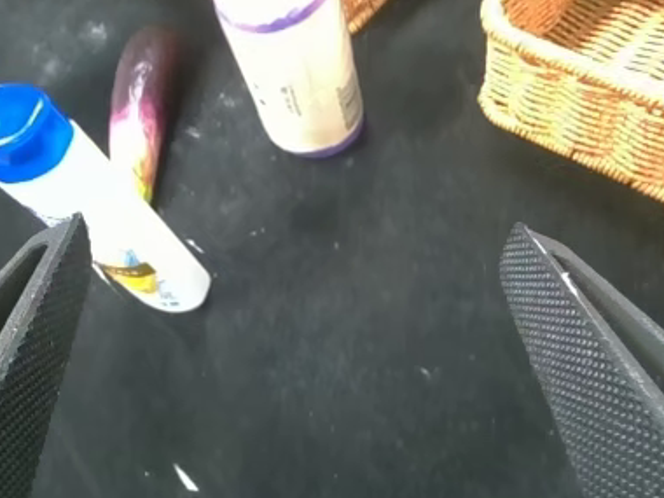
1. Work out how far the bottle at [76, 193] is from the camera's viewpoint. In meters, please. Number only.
0.231
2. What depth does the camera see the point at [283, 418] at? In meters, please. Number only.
0.295
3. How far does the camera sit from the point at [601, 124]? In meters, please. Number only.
0.299
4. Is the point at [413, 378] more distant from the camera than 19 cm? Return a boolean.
true
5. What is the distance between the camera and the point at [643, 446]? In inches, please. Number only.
3.1
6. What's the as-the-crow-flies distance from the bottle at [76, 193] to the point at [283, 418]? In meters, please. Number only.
0.155
